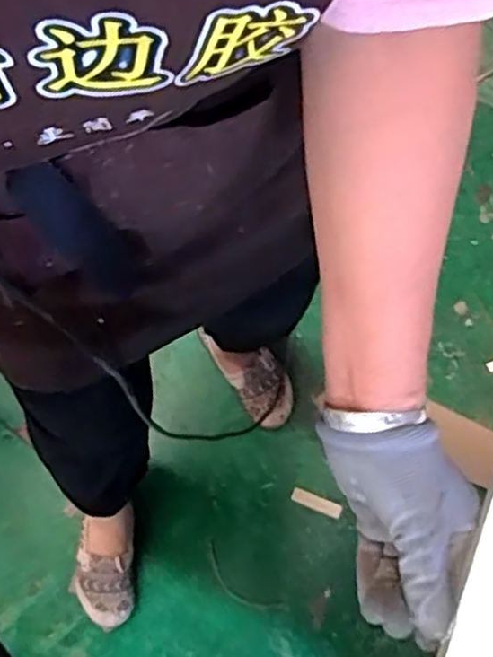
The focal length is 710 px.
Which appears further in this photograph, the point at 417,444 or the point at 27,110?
the point at 417,444

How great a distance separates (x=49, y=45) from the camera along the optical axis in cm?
19.4

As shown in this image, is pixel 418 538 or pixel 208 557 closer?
pixel 418 538

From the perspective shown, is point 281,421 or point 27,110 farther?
point 281,421

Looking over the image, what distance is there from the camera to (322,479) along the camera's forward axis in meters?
1.199

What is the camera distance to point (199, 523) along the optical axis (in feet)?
3.849

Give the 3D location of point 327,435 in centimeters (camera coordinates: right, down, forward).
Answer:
(4.6, 6.1, 40.4)

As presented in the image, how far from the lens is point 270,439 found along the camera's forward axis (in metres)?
1.227

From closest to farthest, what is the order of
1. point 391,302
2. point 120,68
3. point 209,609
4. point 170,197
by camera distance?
point 120,68
point 391,302
point 170,197
point 209,609

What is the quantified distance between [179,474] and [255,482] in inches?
5.08

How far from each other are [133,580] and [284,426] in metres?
0.354

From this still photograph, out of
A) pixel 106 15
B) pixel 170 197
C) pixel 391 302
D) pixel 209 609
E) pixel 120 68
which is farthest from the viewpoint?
pixel 209 609

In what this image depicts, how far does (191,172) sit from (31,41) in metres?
0.226

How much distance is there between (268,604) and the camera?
3.703 feet

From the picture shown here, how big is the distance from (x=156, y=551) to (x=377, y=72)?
99.5cm

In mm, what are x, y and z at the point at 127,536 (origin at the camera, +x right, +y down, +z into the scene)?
(-184, 323, 1105)

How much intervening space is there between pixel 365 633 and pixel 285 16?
1.102 metres

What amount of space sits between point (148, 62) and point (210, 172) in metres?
0.209

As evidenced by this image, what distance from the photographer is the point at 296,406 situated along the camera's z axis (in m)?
1.253

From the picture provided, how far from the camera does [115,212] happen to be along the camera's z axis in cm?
43.9

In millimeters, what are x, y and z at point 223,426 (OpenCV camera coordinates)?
(-40, 170, 1227)

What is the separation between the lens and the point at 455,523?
398 mm

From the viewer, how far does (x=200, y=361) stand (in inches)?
50.08
